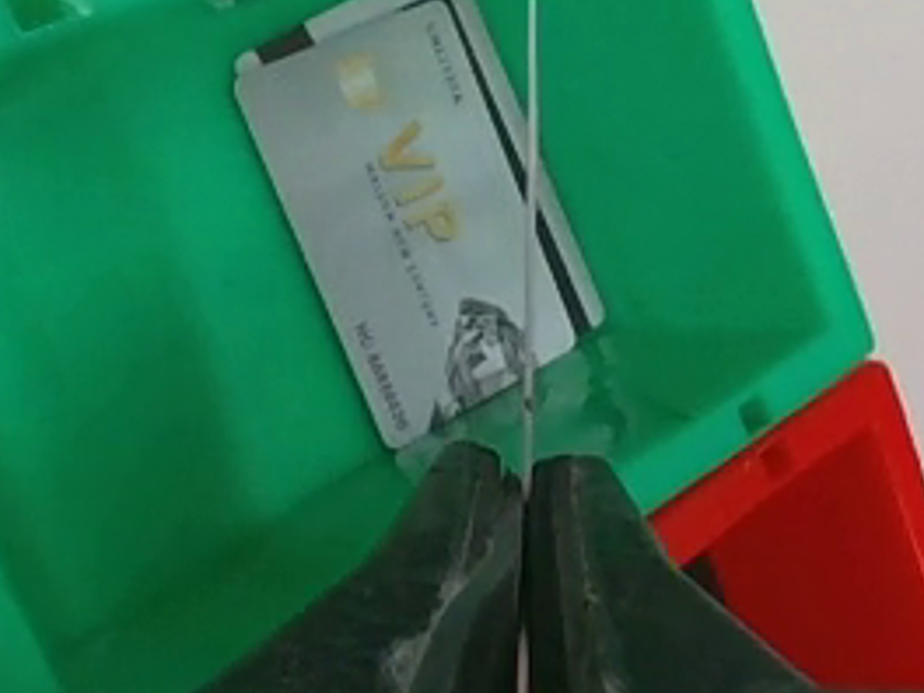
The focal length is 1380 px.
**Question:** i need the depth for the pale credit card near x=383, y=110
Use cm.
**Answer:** The depth is 29.3cm.

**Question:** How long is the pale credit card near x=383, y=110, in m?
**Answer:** I'd guess 0.090m.

